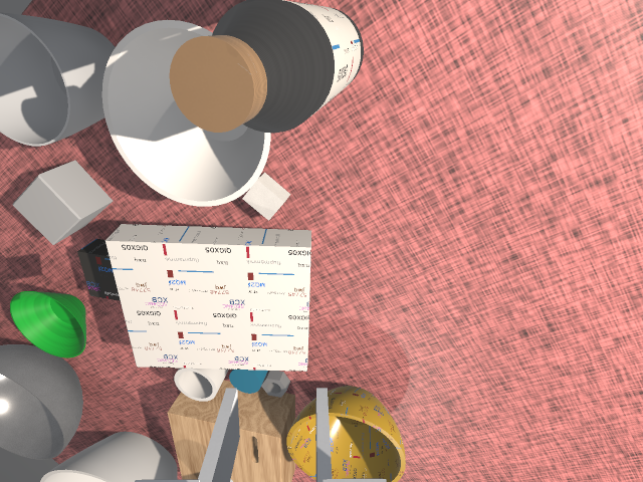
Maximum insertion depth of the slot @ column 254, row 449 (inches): 0.5
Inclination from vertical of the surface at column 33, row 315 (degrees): 39
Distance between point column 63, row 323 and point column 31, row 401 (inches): 7.2
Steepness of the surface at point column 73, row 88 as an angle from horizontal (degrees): 89
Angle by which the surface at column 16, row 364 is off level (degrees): 80
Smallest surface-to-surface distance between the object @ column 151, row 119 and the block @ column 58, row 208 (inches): 3.6
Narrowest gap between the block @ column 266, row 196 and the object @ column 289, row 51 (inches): 3.0
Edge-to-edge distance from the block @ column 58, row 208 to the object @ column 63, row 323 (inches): 3.0
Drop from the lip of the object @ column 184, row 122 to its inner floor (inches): 2.2
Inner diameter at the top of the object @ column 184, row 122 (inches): 4.5
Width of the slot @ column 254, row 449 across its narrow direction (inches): 0.3
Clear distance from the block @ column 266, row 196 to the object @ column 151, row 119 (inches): 0.7
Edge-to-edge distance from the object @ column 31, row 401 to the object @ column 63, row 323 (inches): 0.9
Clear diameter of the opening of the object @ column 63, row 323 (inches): 3.5
